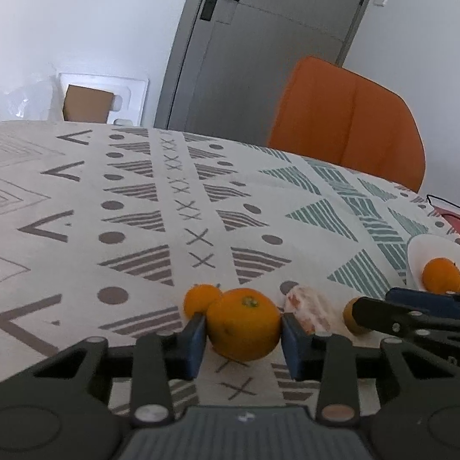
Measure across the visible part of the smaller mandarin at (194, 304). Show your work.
Real size ≈ 2.5 cm
Opposite edges: (184, 316), (211, 285)
Size in the image = √((211 − 184)² + (316 − 285)²) = 41 px
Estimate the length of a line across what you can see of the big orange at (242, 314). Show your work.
Real size ≈ 3.5 cm
Opposite edges: (242, 288), (244, 362)
Size in the image = √((244 − 242)² + (362 − 288)²) = 74 px
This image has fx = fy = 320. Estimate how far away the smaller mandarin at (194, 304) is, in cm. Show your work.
Depth = focal length × real size / size in the image = 320 × 2.5 / 41 = 19.5 cm
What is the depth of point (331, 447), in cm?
4.9
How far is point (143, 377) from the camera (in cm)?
7.3
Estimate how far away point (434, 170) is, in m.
1.003
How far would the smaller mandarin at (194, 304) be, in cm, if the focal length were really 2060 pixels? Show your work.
Depth = focal length × real size / size in the image = 2060 × 2.5 / 41 = 125.6 cm
